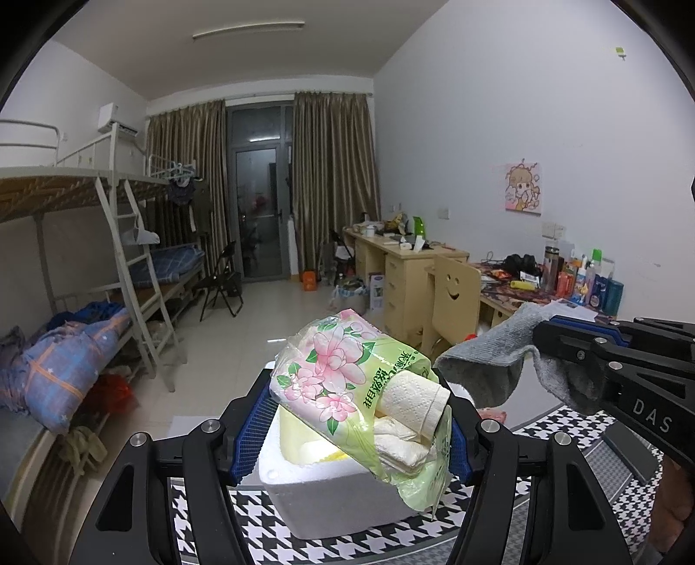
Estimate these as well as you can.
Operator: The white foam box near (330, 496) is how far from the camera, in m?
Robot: About 0.177 m from the camera.
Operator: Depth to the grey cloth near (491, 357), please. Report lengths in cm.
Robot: Somewhere near 13.7 cm.
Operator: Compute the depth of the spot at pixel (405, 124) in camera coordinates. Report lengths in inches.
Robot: I'd say 97.1 in.
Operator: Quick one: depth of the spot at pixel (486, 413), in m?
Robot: Roughly 0.380 m from the viewpoint.
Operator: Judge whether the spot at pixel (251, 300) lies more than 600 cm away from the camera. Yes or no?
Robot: no
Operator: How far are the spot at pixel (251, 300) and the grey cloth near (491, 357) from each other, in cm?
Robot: It comes to 322.8 cm.
